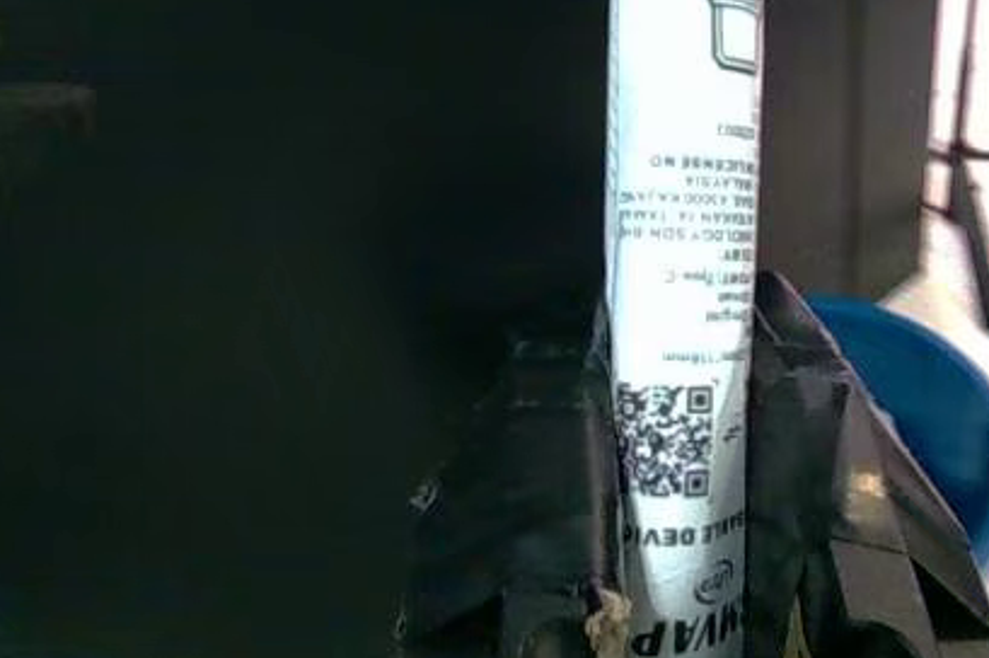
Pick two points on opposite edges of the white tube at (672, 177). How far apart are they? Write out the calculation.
Physical size ≈ 1.1 cm
Opposite edges: (608, 177), (755, 178)
Size in the image = √((755 − 608)² + (178 − 177)²) = 147 px
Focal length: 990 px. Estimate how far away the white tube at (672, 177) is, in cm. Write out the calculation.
Distance from the camera = focal length × physical size ÷ size in the image = 990 × 1.1 ÷ 147 = 7.4 cm
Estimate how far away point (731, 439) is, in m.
0.076
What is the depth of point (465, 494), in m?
0.069
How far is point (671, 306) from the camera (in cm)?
7.5
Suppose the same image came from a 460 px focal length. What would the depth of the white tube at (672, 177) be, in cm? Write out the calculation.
Distance from the camera = focal length × physical size ÷ size in the image = 460 × 1.1 ÷ 147 = 3.4 cm
